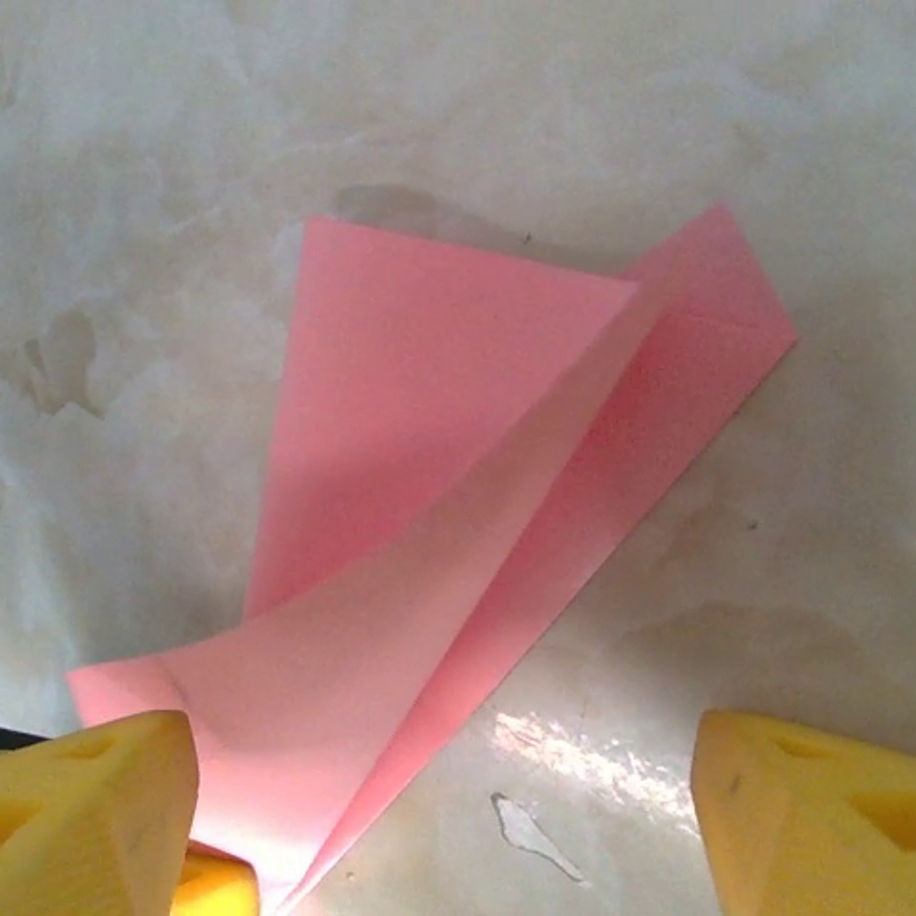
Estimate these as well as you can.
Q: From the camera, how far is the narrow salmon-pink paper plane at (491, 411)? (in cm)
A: About 10.8 cm from the camera.
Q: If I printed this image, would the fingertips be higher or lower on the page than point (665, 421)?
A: In the image, the fingertips appear lower than point (665, 421).
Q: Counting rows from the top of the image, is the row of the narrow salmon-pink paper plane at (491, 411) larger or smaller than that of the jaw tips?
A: The row number is smaller for the narrow salmon-pink paper plane at (491, 411).
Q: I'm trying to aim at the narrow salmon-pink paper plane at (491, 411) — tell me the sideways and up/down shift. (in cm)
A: 0.6 cm to the right and 3.3 cm up in the tool frame.
